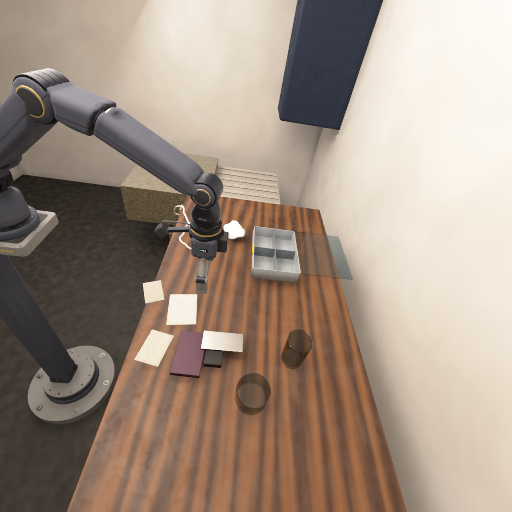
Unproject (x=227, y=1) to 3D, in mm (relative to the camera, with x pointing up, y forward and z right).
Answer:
(1645, 1784, -184)

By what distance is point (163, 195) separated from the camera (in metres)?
1.78

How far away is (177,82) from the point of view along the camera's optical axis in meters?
2.09

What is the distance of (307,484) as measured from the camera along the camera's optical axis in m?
0.61

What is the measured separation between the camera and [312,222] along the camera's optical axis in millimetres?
1387

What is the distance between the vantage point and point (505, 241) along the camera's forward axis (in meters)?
0.65

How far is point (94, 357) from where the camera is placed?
1.43m

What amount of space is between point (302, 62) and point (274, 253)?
125.7 cm

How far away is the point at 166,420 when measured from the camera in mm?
662

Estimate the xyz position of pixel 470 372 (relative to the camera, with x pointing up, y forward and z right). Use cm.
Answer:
(-29.5, 70.0, 54.4)

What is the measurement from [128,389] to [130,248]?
159.0 cm

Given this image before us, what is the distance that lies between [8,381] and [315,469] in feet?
4.93

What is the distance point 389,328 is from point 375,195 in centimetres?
60.7

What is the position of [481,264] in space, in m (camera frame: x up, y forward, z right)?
(-0.022, 0.704, 0.575)

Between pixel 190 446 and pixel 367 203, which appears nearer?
pixel 190 446

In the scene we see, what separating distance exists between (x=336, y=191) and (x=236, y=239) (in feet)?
3.04

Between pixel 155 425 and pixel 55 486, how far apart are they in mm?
865

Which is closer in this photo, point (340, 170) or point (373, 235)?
point (373, 235)

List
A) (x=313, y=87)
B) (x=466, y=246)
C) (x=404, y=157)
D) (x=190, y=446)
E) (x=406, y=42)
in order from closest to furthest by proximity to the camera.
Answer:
(x=190, y=446)
(x=466, y=246)
(x=404, y=157)
(x=406, y=42)
(x=313, y=87)

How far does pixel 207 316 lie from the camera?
893 mm

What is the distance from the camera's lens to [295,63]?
5.351 ft

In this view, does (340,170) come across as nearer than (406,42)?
No

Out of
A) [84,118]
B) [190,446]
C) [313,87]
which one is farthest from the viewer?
[313,87]
